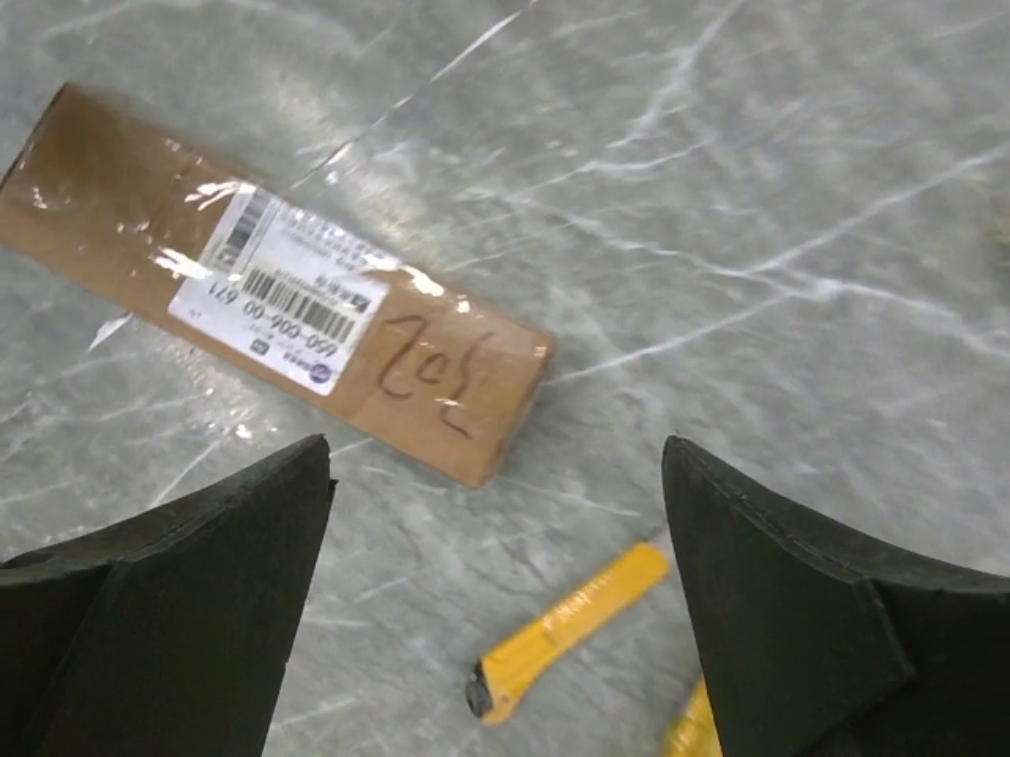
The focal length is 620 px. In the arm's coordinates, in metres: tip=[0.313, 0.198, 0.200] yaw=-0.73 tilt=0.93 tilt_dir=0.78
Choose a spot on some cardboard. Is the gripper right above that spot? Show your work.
Cardboard: at (439, 379)
Going straight down, the gripper lands at: (484, 433)
Error right in the picture ≈ -0.019 m
Error up in the picture ≈ 0.023 m
Picture right, in the arm's axes = (cos(yaw), sin(yaw)) = (cos(-0.73), sin(-0.73)) = (0.745, -0.667)
Picture up, in the arm's axes = (-sin(yaw), cos(yaw)) = (0.667, 0.745)
Move = error right × picture right + error up × picture up = -0.019 × (0.745, -0.667) + 0.023 × (0.667, 0.745) = (0.001, 0.030) m
New position = tip + move = (0.313, 0.198) + (0.001, 0.030) = (0.314, 0.228) m
Distance to move = √(0.001² + 0.030²) = 0.030 m
Lined up (within 0.02 m)? 0.030 ≥ 0.02, so no
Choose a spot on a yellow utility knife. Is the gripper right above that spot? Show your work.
Yellow utility knife: at (507, 671)
Going straight down, the gripper lands at: (484, 433)
Error right in the picture ≈ 0.014 m
Error up in the picture ≈ -0.125 m
Picture right, in the arm's axes = (cos(yaw), sin(yaw)) = (cos(-0.73), sin(-0.73)) = (0.745, -0.667)
Picture up, in the arm's axes = (-sin(yaw), cos(yaw)) = (0.667, 0.745)
Move = error right × picture right + error up × picture up = 0.014 × (0.745, -0.667) + (-0.125) × (0.667, 0.745) = (-0.073, -0.102) m
New position = tip + move = (0.313, 0.198) + (-0.073, -0.102) = (0.240, 0.096) m
Distance to move = √((-0.073)² + (-0.102)²) = 0.125 m
Lined up (within 0.02 m)? 0.125 ≥ 0.02, so no
